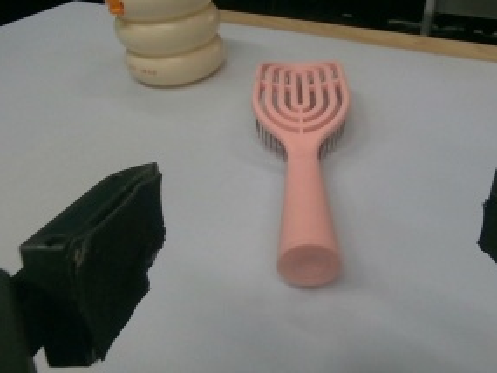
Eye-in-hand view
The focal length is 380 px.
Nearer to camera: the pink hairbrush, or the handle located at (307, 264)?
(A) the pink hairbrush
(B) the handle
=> B
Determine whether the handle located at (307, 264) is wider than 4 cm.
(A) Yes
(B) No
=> B
